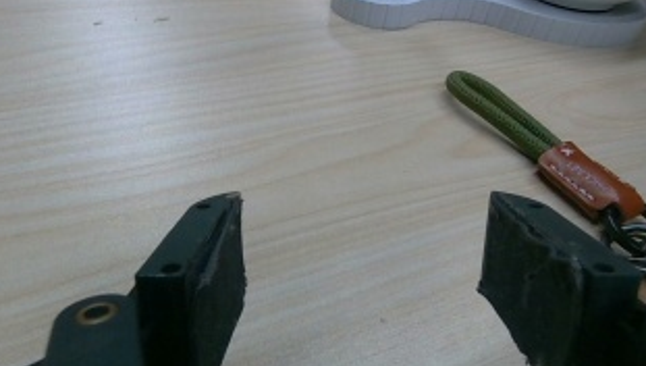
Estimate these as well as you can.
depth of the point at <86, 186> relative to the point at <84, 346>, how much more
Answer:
4.0 in.
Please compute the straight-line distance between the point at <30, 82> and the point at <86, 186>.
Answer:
2.9 in.
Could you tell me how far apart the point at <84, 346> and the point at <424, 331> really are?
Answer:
3.9 in.
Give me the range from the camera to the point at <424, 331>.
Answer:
5.2 in.
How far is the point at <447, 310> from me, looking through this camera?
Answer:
5.5 in.
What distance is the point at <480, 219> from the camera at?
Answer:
6.7 in.
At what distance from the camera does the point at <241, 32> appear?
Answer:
10.1 in.
